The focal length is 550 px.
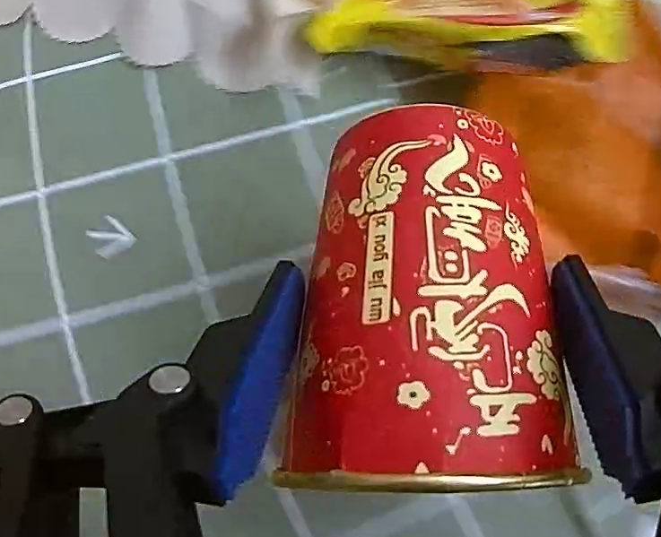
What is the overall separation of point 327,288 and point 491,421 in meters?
0.04

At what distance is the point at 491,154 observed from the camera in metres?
0.12

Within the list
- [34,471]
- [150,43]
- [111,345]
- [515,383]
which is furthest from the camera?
[150,43]

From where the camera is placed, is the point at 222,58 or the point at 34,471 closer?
the point at 34,471

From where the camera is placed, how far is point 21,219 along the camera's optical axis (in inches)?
6.87

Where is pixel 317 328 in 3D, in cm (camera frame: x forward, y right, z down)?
(10.7, -0.3, 1.2)

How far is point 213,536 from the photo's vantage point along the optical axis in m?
0.16

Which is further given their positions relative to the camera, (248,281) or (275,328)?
(248,281)

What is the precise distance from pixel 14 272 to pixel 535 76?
20.3cm

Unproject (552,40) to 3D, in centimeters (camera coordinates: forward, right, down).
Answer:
(16.7, 7.6, -7.7)

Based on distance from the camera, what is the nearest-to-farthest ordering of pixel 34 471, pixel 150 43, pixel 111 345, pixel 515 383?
pixel 34 471 < pixel 515 383 < pixel 111 345 < pixel 150 43

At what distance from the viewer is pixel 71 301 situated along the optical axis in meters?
0.17

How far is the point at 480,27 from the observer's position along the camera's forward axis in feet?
0.56

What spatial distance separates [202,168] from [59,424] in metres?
0.12

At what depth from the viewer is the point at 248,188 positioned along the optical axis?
191 mm

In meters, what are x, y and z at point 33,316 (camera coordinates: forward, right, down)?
(0.168, -0.101, 0.021)

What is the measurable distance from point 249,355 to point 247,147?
0.388 feet

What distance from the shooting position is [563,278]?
104 millimetres

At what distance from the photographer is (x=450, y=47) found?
18.3 centimetres

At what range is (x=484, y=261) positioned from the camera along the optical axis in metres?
0.10

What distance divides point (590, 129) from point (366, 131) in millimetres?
108

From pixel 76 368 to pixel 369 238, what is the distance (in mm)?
116
